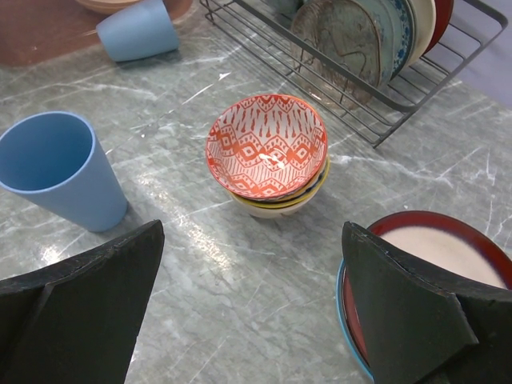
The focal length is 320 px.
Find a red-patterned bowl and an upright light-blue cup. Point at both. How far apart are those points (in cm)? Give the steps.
Red-patterned bowl: pixel (266, 144), depth ≈ 35.4 cm
Upright light-blue cup: pixel (56, 168), depth ≈ 33.1 cm
Offset across the image ≈ 22.4 cm
Depth offset = 35.4 - 33.1 = 2.3 cm
Distance = √(offset across the image² + depth offset²) = √(22.4² + 2.3²) = 22.5 cm
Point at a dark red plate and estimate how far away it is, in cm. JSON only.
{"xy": [432, 249], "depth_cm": 37.7}
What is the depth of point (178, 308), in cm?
33.8
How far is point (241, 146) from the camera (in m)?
0.351
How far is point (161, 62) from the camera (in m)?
0.509
